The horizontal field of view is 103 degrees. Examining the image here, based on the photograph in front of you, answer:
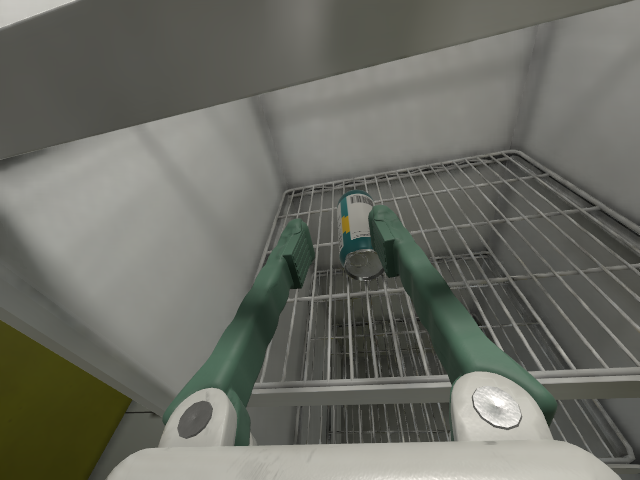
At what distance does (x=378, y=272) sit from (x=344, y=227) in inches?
2.49

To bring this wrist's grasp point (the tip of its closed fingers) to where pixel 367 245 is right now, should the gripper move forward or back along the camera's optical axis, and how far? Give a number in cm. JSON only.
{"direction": "forward", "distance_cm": 8.4}

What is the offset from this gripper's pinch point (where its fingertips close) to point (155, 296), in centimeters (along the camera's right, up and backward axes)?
(-13.1, -4.4, -0.7)

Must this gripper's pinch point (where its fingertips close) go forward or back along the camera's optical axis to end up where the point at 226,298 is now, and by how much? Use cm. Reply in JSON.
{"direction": "forward", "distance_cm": 9.4}

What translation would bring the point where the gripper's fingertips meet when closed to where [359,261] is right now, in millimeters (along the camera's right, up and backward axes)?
(27, -26, -91)

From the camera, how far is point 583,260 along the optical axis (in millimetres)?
345

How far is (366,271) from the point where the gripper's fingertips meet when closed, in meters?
0.11

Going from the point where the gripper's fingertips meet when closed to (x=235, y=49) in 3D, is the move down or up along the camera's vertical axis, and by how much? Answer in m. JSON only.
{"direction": "up", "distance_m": 0.048}

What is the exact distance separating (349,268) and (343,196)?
116 mm

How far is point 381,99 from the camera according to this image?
418 millimetres

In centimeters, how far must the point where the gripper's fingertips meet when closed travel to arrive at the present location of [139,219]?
14.0

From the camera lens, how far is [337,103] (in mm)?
425

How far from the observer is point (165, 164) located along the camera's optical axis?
21.0cm

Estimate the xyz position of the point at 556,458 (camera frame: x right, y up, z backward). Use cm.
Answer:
(3.9, -3.6, -4.2)

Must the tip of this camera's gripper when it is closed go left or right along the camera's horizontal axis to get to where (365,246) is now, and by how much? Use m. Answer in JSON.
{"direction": "right", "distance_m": 0.032}

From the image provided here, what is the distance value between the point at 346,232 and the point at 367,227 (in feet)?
0.08

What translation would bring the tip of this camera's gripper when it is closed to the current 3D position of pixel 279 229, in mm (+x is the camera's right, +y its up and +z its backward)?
(-83, 14, -261)

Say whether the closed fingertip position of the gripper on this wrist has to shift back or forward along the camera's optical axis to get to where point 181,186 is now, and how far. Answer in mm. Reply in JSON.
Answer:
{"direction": "forward", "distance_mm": 49}

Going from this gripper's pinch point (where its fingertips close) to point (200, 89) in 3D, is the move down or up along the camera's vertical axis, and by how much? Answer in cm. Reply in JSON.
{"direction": "up", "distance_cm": 4.1}

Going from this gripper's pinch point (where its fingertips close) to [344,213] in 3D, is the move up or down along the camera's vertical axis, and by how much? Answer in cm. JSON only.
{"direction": "up", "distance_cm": 2.9}
